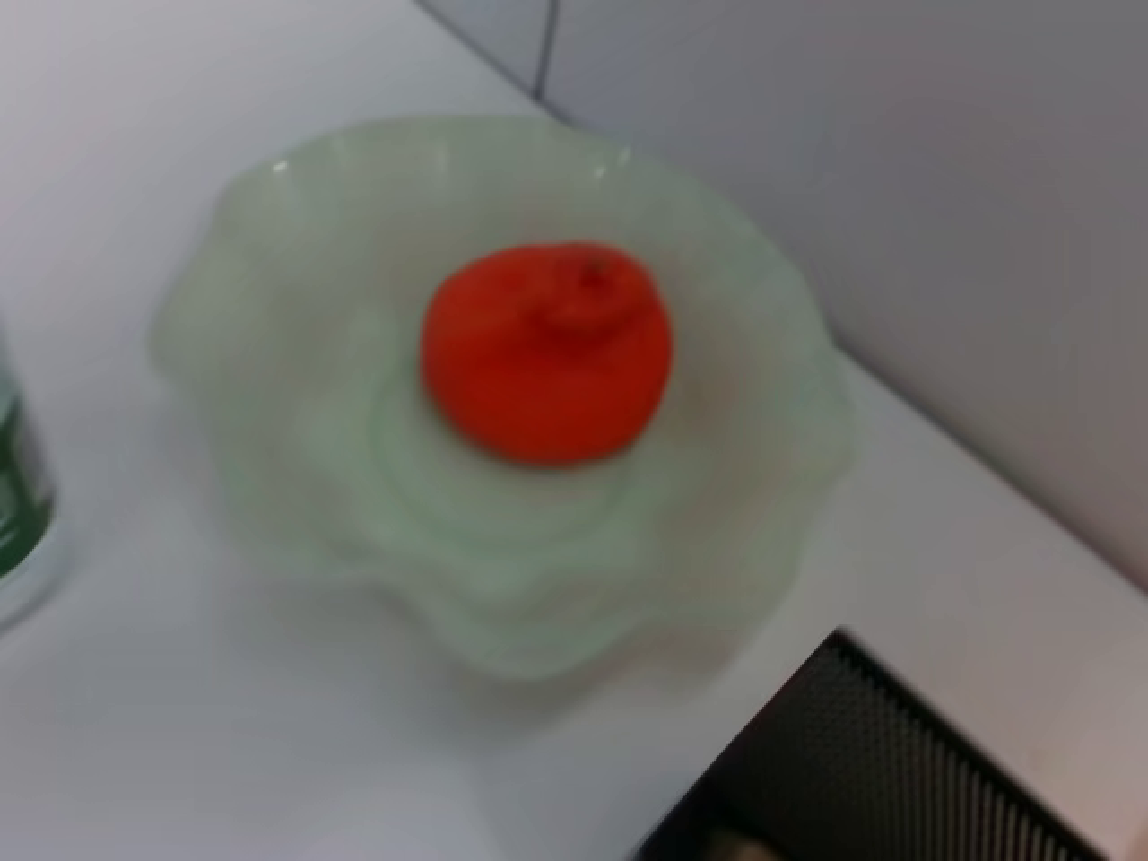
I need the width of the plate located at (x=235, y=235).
0.22 m
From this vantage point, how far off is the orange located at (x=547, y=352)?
0.35 m
